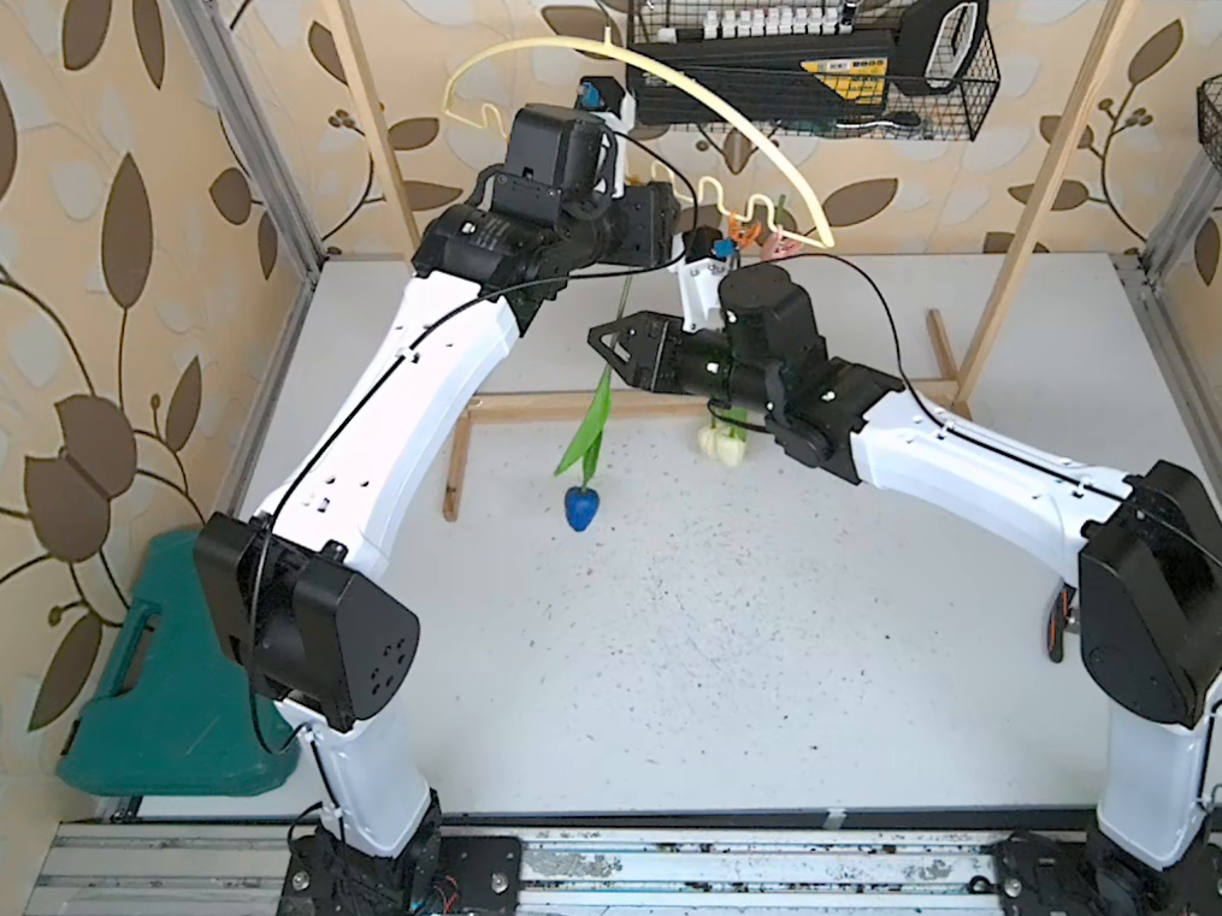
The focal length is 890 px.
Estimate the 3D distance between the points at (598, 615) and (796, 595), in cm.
20.7
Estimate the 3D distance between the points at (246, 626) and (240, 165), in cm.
79.6
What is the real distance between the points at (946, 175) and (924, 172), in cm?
3.0
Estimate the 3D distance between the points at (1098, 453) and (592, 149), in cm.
73.6
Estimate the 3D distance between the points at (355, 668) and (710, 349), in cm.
37.0
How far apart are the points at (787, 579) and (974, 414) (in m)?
0.308
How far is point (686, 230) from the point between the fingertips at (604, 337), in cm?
12.9
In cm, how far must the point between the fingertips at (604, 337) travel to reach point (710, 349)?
13.3
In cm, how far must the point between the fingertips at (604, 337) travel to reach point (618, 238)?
15.5
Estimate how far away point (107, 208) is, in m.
0.847
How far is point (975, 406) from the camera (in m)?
1.050
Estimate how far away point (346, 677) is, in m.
0.462
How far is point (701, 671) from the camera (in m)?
0.879
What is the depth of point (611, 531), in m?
0.974
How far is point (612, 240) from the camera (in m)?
0.682
